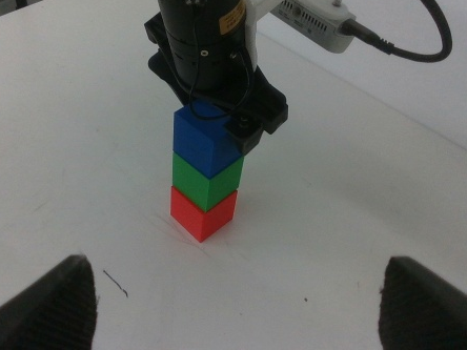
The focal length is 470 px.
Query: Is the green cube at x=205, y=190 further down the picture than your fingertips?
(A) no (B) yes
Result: A
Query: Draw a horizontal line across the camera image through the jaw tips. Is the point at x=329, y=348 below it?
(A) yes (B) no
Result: A
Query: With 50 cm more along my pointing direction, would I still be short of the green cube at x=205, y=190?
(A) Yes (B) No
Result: B
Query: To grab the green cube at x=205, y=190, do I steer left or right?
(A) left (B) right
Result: A
